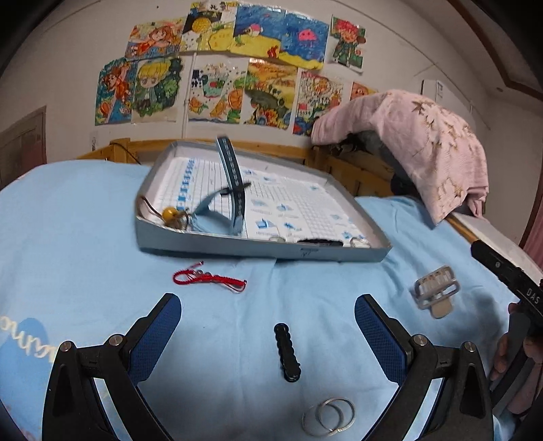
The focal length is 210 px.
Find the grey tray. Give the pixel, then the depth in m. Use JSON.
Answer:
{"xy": [339, 253], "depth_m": 0.246}

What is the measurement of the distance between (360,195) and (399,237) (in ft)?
1.705

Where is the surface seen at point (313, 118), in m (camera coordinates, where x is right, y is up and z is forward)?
(0.242, 0.633, 0.973)

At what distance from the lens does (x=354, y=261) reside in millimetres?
265

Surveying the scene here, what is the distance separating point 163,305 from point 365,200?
434 mm

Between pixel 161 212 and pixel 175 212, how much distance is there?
0.032 metres

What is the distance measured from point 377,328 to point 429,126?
584 mm

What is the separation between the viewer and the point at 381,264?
27.4 centimetres

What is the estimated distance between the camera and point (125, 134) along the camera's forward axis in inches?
31.15

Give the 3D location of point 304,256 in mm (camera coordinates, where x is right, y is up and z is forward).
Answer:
(42, -23, 234)

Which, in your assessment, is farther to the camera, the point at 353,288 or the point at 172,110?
the point at 172,110

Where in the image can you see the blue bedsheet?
(85,221)

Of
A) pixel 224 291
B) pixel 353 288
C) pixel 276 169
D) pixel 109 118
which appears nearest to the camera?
pixel 224 291

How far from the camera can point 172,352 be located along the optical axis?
129 mm

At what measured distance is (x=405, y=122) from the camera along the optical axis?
1.395ft

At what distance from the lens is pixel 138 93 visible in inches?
27.50

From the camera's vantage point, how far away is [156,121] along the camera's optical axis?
0.810 m

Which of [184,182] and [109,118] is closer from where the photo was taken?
[184,182]

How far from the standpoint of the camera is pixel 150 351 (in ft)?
0.227

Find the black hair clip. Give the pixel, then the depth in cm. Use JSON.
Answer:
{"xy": [287, 353], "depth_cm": 15.4}
